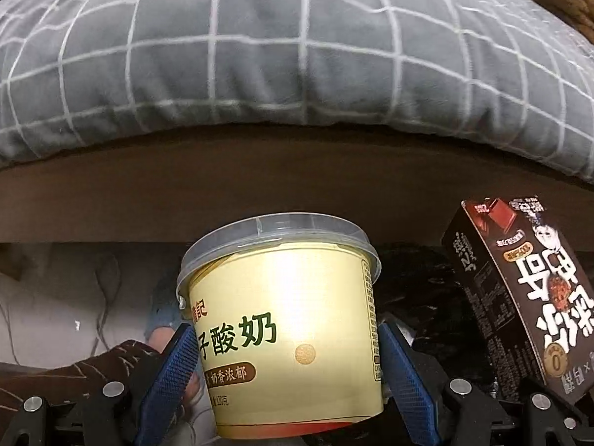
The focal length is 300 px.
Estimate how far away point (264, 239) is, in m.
0.09
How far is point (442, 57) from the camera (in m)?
0.12
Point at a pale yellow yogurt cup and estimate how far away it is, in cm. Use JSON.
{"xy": [289, 330], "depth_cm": 8.6}
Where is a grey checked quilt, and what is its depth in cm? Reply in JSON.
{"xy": [269, 43], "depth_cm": 12.4}
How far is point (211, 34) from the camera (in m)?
0.12
